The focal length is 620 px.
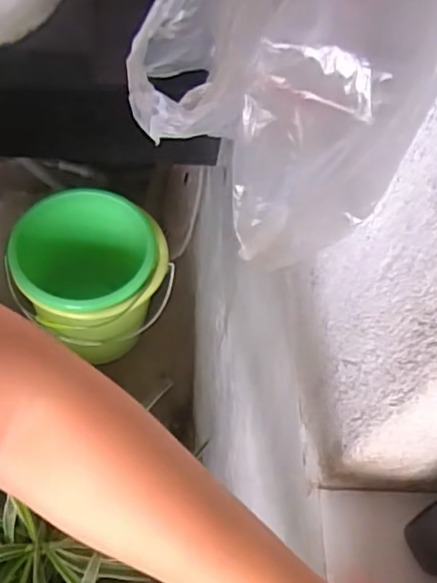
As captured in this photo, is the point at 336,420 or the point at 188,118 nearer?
the point at 188,118

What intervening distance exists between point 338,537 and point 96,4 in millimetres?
995

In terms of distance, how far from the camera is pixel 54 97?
0.952m

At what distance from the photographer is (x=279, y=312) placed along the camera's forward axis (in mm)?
664

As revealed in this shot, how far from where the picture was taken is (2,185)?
5.642 ft

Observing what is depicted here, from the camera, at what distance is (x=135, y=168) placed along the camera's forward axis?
5.530 ft

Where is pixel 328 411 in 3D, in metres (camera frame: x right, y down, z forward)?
(0.082, 0.095, 0.489)

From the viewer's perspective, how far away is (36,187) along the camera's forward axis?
5.677 feet

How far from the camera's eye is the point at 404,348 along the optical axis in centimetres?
36.7

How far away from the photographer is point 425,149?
1.193 ft

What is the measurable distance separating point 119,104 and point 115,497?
0.777m

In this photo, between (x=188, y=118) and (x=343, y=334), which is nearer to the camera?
(x=188, y=118)

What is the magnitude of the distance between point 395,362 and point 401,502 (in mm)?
175

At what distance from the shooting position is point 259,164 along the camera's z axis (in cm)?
36.1

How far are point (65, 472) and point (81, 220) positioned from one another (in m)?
1.073

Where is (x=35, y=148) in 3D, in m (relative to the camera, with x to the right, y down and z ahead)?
(-0.334, -0.255, 1.109)

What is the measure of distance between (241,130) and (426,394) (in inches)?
6.81

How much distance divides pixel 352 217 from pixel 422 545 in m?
0.267

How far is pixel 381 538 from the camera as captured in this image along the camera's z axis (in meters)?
0.487

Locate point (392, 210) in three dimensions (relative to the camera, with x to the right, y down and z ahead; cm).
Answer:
(10.1, -4.6, 40.0)
